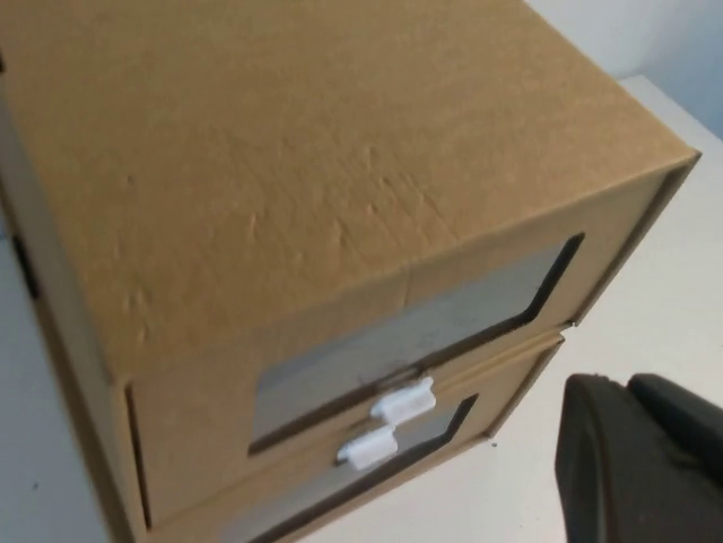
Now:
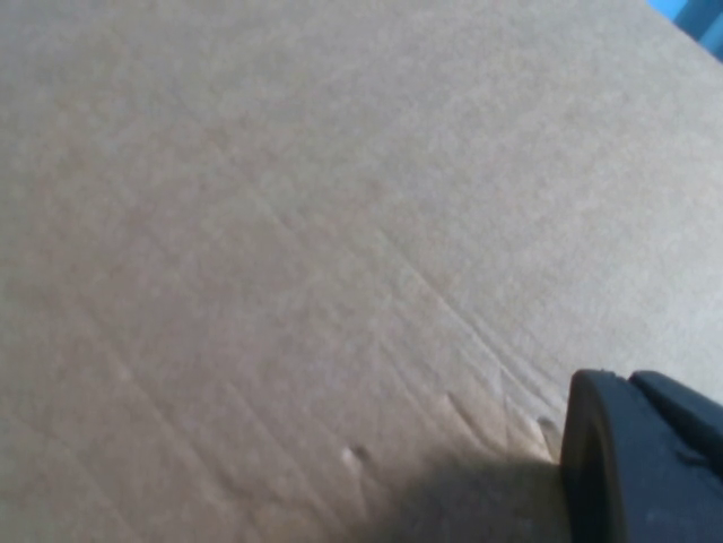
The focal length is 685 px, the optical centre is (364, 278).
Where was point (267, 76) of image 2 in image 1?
out of view
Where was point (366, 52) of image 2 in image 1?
out of view
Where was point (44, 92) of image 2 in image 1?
out of view
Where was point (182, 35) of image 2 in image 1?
out of view
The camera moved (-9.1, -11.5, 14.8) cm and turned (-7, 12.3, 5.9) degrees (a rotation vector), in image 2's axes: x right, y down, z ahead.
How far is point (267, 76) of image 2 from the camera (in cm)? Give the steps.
In image 1: out of view, so can't triangulate
Depth by eye ≈ 11.4 cm
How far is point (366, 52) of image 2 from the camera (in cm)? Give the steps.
In image 1: out of view, so can't triangulate
Depth by eye ≈ 12.6 cm
